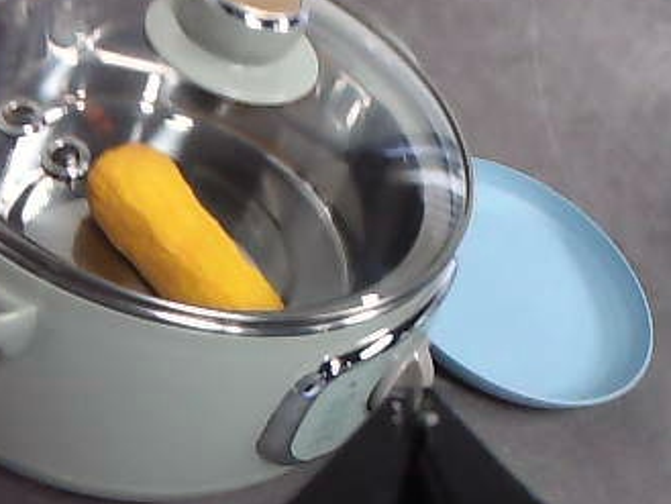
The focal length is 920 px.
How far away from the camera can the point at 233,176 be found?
0.49 meters

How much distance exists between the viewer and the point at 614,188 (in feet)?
2.35

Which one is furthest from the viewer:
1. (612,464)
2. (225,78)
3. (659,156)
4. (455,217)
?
(659,156)

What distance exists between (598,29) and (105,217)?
63.7 cm

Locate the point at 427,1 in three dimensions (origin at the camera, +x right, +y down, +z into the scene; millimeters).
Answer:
(81, -222, 812)

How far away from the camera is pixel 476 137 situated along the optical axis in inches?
27.27

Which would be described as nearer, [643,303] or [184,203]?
[184,203]

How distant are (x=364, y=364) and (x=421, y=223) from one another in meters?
0.09

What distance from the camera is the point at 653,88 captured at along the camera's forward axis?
0.86 metres

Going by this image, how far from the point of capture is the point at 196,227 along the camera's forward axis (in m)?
0.41

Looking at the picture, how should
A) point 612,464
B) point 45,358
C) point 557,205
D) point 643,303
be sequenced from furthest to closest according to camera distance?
point 557,205 → point 643,303 → point 612,464 → point 45,358

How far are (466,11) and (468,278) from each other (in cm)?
34.7

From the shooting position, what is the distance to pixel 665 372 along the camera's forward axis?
23.13 inches

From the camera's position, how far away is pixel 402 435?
0.11 meters

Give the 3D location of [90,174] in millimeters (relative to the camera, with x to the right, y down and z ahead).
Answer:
(-109, -35, 426)

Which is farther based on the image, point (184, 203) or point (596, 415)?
point (596, 415)

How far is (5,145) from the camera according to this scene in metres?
0.42

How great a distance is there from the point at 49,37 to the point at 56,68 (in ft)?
0.05

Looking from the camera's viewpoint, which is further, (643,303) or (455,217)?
(643,303)

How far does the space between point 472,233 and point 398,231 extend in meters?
0.18

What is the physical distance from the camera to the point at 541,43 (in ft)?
2.74

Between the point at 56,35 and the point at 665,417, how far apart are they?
1.335 feet

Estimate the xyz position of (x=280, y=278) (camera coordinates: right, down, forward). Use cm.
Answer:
(-2.8, 1.4, 48.0)
